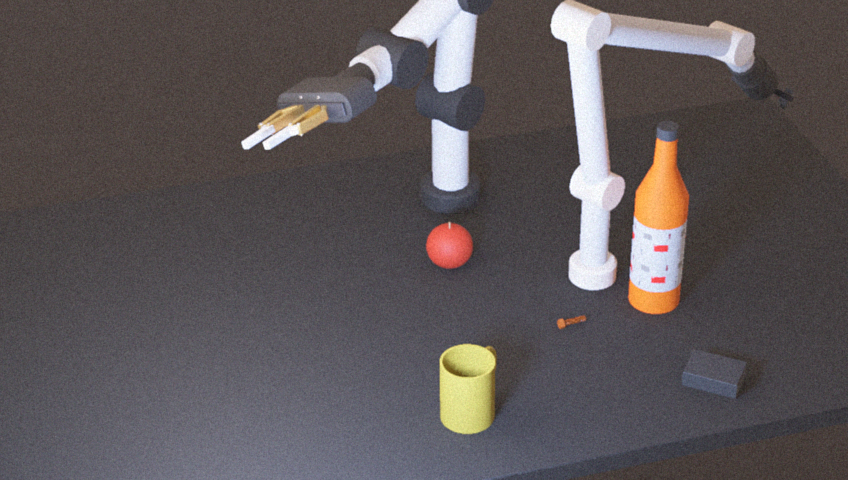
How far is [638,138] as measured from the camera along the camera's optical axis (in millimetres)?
2800

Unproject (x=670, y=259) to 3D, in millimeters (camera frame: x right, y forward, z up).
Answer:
(360, 2323, -29)

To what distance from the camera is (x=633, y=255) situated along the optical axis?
235.1 cm

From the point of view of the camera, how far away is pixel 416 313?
7.822ft

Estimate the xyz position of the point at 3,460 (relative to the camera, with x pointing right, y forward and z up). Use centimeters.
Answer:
(-56.3, 212.6, -29.5)

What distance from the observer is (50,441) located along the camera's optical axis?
2.16 m

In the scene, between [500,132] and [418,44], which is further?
[500,132]

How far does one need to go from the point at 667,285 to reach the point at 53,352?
0.91m

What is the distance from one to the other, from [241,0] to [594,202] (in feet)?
8.70

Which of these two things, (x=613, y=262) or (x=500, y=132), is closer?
(x=613, y=262)

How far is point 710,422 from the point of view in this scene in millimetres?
2170

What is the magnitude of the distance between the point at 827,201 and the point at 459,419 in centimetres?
83.8

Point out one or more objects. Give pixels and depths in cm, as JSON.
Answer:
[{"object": "mug", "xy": [467, 388], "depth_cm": 211.3}]

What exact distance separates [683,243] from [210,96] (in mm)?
2218

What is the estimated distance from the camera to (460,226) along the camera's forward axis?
2.47 metres

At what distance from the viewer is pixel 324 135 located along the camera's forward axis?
13.485ft

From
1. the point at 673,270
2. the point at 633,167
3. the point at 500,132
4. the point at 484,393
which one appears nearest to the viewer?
the point at 484,393

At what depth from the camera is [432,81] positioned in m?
2.52
